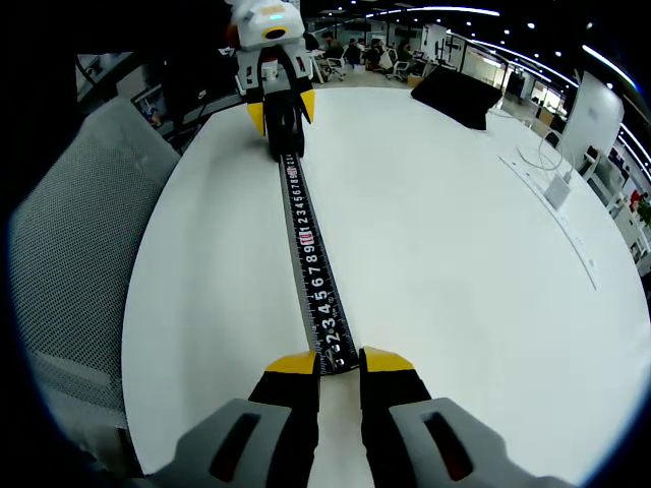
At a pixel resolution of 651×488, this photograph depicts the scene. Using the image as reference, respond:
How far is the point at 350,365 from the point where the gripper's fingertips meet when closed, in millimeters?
18

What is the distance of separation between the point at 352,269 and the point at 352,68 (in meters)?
5.635

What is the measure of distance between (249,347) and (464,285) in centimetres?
17.1

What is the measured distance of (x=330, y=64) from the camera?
121.04 inches

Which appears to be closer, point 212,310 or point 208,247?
point 212,310

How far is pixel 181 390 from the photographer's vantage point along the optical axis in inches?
4.13

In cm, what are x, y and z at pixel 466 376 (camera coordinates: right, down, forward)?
(9.3, 8.9, 11.2)

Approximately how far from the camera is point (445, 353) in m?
0.124

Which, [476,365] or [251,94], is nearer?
[476,365]

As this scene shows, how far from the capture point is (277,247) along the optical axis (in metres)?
0.178

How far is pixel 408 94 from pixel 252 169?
546 millimetres

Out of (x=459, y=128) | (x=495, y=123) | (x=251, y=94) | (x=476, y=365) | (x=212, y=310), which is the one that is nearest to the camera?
(x=476, y=365)

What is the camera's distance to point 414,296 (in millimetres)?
150

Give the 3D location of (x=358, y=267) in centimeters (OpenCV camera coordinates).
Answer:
(1.9, 1.3, 16.5)

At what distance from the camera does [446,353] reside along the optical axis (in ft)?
0.406

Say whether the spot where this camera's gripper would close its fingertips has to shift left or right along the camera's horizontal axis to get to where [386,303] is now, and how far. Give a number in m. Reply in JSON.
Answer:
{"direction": "right", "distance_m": 0.033}

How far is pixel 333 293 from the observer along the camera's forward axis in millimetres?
138

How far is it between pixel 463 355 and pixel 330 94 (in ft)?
1.962

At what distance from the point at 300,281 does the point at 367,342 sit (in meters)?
0.062

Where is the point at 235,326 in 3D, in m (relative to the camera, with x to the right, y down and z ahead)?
(-0.071, 0.055, 0.138)

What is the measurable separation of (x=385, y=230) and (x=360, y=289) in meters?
0.061

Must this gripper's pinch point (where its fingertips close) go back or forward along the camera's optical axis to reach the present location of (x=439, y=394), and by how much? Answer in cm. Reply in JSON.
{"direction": "back", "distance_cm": 1.8}

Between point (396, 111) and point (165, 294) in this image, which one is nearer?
point (165, 294)

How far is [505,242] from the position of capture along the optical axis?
0.582 ft

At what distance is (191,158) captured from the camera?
295mm

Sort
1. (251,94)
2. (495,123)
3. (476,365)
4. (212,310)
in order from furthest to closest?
1. (495,123)
2. (251,94)
3. (212,310)
4. (476,365)

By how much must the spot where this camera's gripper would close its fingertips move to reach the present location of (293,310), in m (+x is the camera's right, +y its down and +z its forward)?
(-0.032, -0.019, 0.021)
